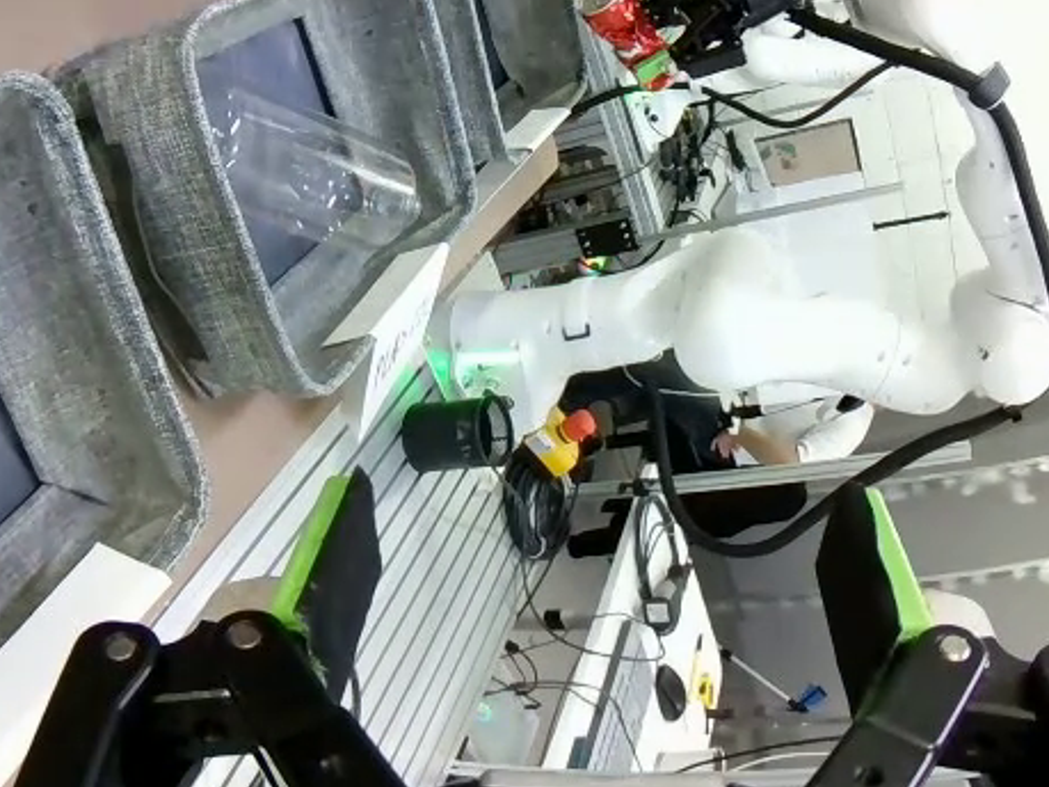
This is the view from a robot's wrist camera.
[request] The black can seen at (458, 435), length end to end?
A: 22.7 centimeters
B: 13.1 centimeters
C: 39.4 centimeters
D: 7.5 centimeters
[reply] B
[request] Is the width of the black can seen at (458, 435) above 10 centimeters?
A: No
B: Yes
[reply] A
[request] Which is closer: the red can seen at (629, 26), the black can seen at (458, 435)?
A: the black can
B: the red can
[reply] B
